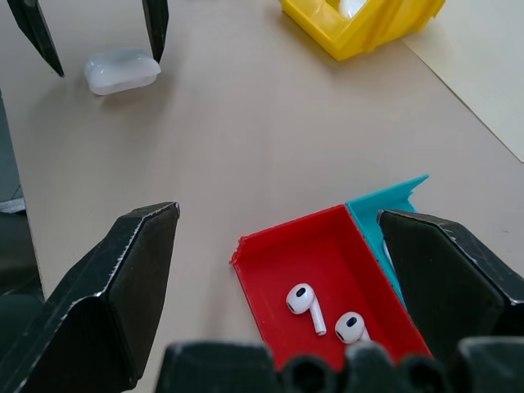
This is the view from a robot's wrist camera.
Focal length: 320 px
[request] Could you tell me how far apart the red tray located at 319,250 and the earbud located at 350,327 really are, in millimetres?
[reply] 50 millimetres.
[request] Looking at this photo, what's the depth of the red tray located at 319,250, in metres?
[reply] 0.210 metres.
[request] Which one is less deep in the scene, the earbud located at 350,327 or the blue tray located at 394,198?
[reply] The earbud.
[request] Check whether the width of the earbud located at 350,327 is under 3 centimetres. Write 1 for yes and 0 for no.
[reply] 1
